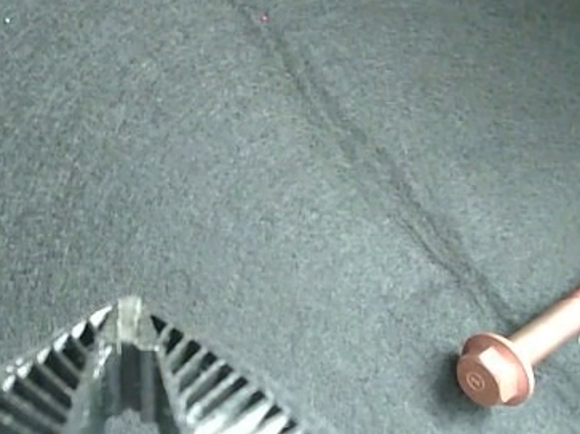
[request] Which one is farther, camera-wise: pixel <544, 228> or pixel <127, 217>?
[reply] Pixel <544, 228>.
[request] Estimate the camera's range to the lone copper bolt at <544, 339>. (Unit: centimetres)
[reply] Roughly 20 centimeters.
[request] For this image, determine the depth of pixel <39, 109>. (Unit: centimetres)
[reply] Roughly 18 centimeters.
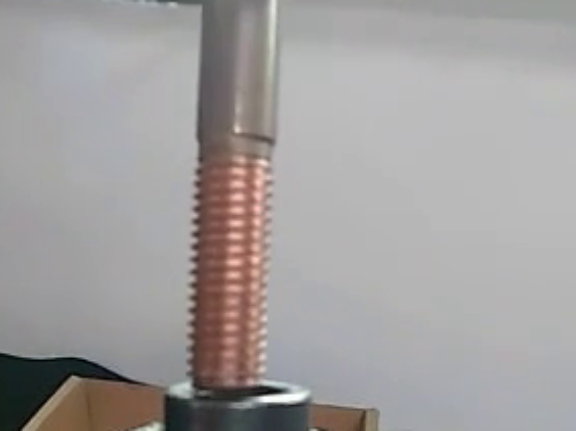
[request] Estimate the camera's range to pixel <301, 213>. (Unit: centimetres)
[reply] Roughly 51 centimeters.
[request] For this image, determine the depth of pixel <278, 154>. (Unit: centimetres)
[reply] Roughly 51 centimeters.
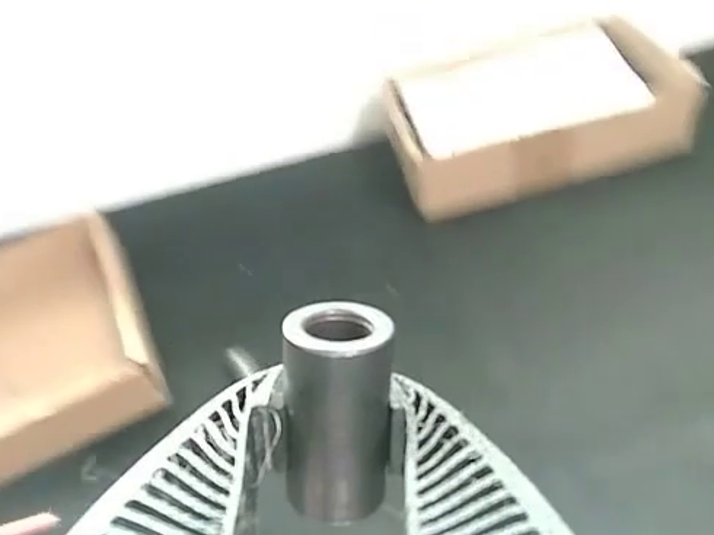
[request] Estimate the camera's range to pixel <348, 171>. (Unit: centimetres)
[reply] Roughly 51 centimeters.
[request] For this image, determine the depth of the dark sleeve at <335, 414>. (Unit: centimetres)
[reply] Roughly 11 centimeters.
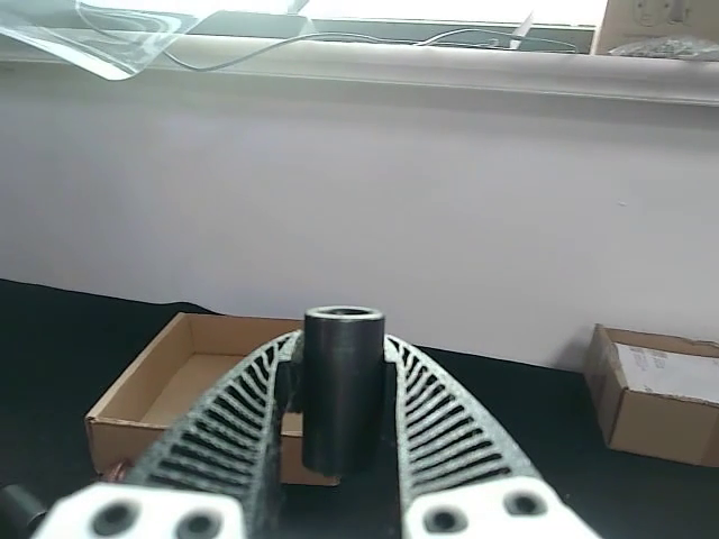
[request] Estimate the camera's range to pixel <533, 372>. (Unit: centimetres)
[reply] Roughly 47 centimeters.
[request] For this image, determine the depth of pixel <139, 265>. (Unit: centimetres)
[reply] Roughly 58 centimeters.
